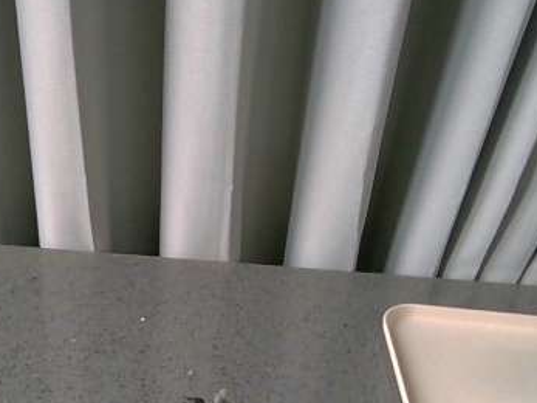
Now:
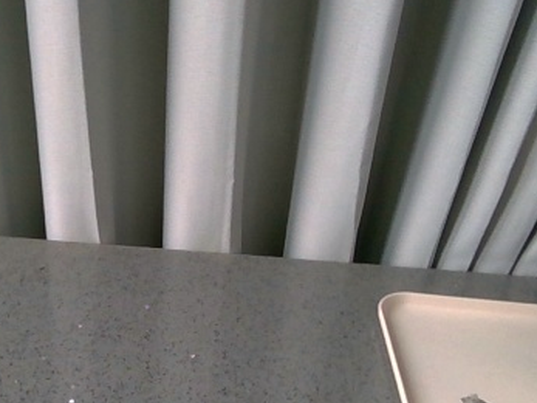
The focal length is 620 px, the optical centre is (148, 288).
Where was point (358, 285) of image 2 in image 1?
[361, 296]
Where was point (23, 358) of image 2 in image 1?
[14, 376]
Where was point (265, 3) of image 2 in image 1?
[265, 4]
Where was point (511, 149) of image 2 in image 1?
[521, 155]
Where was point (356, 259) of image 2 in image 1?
[359, 268]
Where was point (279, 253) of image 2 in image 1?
[279, 261]
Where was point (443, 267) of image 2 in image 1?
[449, 276]
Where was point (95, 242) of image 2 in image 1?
[89, 250]
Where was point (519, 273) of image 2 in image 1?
[527, 282]
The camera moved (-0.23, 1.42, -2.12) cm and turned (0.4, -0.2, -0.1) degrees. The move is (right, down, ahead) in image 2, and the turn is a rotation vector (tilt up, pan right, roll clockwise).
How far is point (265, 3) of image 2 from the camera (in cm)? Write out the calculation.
In image 1: (265, 4)
Lens distortion: small
Without the rotation = (265, 4) rotated by (-0.4, 0.2, 0.1) degrees = (267, 9)
Disparity in y = 9 - 3 = 6 px, too small to triangulate
Estimated depth ≈ 53.1 cm
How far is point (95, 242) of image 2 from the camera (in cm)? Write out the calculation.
In image 1: (89, 250)
Lens distortion: small
Without the rotation = (89, 250) rotated by (-0.4, 0.2, 0.1) degrees = (91, 254)
Disparity in y = 254 - 242 = 12 px
Pixels from centre = 254 - 288 = -34 px
Depth = (focal length · move down - pixels from centre · move ahead) / disparity = (620 · 1.42 - (-34) · (-2.12)) / 12 = (880.4 - 72.08) / 12 = 808.32 / 12 = 67.4 cm
